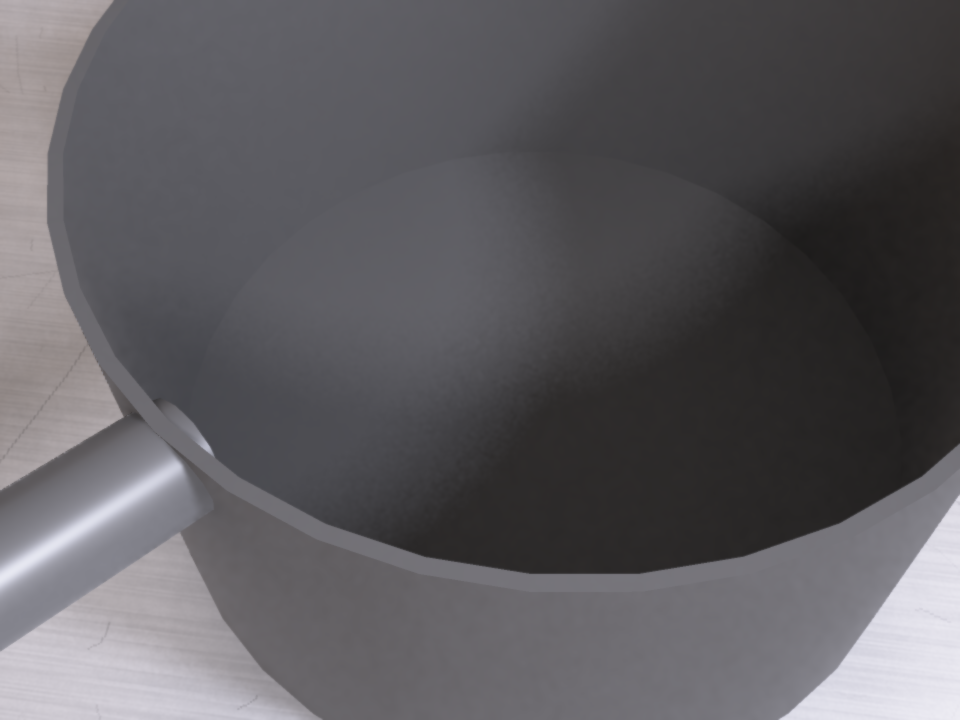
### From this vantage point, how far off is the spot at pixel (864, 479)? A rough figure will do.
About 34 centimetres.

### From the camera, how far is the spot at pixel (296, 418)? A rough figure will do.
About 35 centimetres.

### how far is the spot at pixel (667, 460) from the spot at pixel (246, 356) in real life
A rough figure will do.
About 12 centimetres.

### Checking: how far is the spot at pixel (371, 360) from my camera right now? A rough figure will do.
About 36 centimetres.

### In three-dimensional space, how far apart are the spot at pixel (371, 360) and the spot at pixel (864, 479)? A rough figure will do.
About 13 centimetres.

